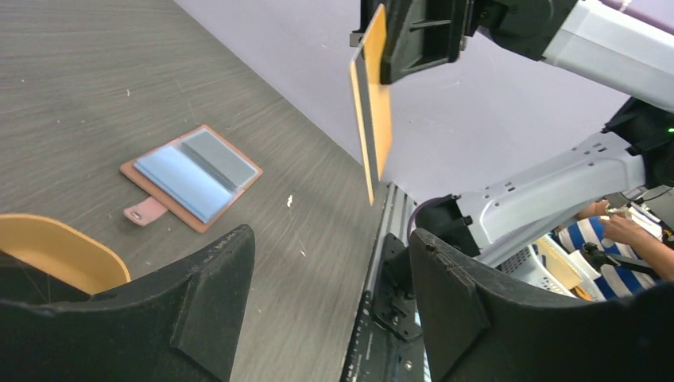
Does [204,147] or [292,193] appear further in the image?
[292,193]

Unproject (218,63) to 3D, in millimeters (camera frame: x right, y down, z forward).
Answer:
(-220, -243, 638)

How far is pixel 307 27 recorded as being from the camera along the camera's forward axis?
0.670 metres

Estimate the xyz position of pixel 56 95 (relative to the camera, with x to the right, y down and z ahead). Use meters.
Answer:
(-0.293, -0.102, 0.354)

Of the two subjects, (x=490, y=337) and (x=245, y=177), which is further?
(x=245, y=177)

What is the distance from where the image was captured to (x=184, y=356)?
0.262 feet

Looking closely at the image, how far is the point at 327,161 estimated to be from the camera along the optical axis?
2.144 feet

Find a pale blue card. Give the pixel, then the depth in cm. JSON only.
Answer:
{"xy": [179, 179], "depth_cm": 37.4}

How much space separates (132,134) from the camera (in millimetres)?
385

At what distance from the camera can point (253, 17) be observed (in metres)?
0.682

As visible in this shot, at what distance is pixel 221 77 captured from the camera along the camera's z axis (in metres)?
0.607

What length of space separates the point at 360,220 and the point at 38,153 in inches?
16.79

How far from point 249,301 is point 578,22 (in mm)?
385

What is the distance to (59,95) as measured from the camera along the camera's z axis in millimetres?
357

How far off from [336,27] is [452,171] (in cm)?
38.2

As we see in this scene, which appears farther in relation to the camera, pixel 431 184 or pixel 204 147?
pixel 431 184

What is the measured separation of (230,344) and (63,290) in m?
0.194

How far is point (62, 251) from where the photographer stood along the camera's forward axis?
24.0cm
